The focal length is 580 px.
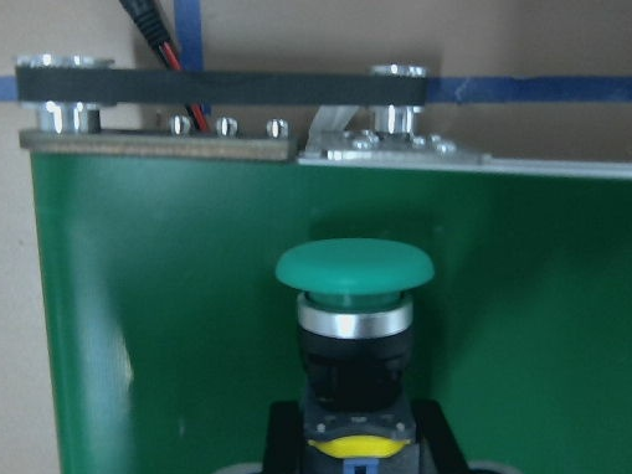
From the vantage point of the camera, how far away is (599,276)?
17.3 cm

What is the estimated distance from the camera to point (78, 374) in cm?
18.3

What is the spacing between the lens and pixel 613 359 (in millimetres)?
180

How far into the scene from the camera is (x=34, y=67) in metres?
0.16

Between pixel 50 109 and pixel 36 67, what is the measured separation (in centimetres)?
1.2

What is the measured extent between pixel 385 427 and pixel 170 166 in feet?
0.30

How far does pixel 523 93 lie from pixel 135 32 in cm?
15.3

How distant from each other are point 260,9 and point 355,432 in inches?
6.28

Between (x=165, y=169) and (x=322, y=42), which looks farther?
(x=322, y=42)

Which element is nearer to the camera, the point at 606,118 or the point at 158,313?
the point at 158,313

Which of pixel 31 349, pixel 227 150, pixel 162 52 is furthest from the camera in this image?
pixel 31 349

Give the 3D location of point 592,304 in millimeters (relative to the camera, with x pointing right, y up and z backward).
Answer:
(84, -20, -175)

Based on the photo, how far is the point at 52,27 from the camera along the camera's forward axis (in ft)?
0.73

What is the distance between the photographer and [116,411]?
186 mm

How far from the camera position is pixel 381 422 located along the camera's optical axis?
0.455 feet

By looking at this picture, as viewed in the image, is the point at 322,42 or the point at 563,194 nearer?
the point at 563,194

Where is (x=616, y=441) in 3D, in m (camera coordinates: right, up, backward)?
(0.097, -0.066, -0.187)

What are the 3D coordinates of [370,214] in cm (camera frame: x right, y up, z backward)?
(1.6, 0.7, -16.8)

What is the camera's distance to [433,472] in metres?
0.13

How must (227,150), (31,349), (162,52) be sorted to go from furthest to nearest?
(31,349)
(162,52)
(227,150)

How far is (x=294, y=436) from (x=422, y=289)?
0.199 ft

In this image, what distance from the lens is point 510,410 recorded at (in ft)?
0.60
